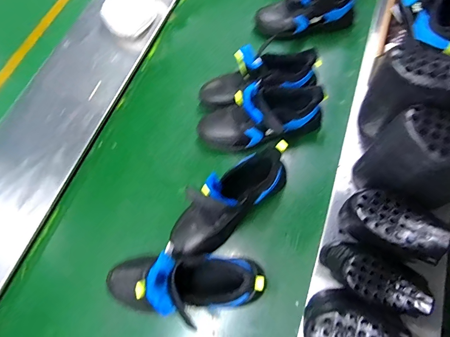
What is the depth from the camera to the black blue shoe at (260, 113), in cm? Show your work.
Edge pixels: (196, 130), (324, 96)
Real size across the view ≈ 30.1 cm
Size in pixels = sqrt((324 - 196)^2 + (130 - 96)^2) = 132 px
Focal length ≈ 320 px
Distance = focal length * real size / size in pixels = 320 * 30.1 / 132 = 73.0 cm
